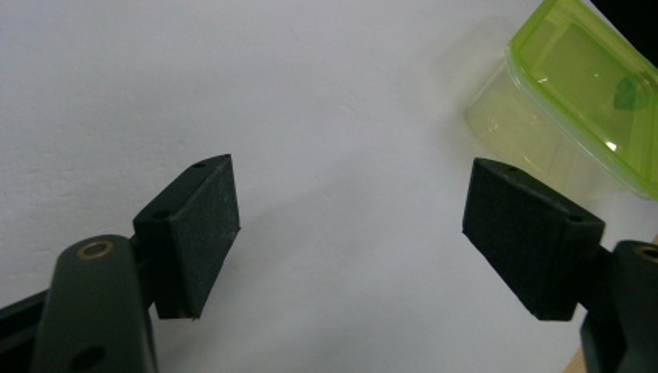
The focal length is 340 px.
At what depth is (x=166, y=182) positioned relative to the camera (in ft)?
0.40

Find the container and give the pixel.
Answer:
(578, 86)

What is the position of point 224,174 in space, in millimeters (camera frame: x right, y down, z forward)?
(-29, -3, 94)

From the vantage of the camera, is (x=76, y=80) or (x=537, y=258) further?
(x=76, y=80)

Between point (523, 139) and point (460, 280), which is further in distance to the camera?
point (523, 139)

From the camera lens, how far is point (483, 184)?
0.326 ft

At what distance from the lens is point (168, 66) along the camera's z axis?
0.14m

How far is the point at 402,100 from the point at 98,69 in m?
0.15

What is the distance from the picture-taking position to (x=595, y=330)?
0.07m

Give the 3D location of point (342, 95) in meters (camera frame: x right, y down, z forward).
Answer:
(0.007, -0.049, 0.180)

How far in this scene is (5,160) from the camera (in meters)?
0.11

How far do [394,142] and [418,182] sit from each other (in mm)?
25

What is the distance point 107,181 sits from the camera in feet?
0.38

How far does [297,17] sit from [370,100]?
0.211ft

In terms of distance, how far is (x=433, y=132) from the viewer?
7.74 inches

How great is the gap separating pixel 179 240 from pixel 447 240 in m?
0.13

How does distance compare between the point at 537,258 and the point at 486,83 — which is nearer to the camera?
the point at 537,258

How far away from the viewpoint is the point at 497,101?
0.22 meters
